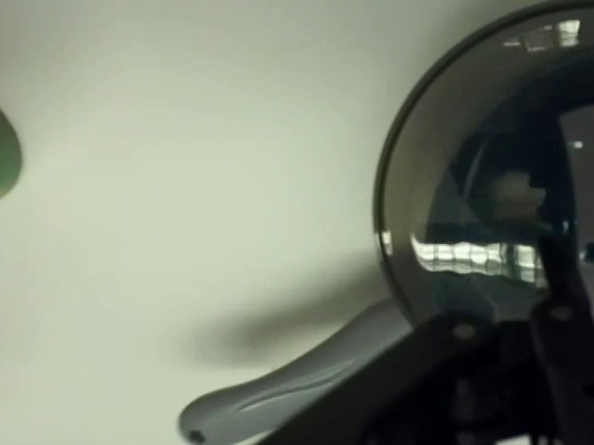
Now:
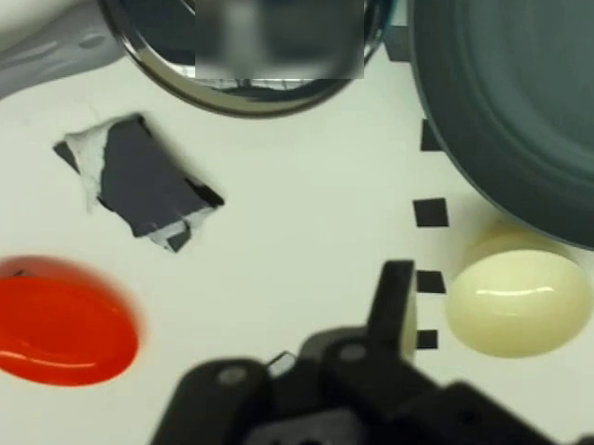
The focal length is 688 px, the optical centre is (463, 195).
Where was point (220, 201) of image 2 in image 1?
out of view
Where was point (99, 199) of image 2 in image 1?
out of view
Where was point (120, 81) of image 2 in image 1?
hidden
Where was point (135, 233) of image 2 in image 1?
out of view
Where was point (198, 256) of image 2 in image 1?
out of view
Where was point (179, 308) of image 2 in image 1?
out of view
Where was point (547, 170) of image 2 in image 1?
out of view
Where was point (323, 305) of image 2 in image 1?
out of view
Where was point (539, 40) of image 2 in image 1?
out of view
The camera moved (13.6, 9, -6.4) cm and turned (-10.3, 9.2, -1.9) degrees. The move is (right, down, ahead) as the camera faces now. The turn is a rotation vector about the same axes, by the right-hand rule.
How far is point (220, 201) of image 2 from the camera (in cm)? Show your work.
Same point in image 1: out of view, so can't triangulate
Depth ~ 36.5 cm
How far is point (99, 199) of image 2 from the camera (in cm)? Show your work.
Same point in image 1: out of view, so can't triangulate
Depth ~ 36.2 cm
